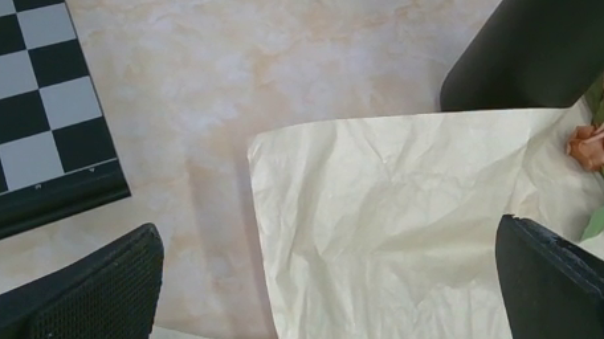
Q: Poking the brown rose at (590, 146) so it moves toward the image's vertical centre line: left or right side?
A: right
Q: Which direction of camera yaw, left or right, would bring the brown rose at (590, 146) closer to the middle of the image?
A: right
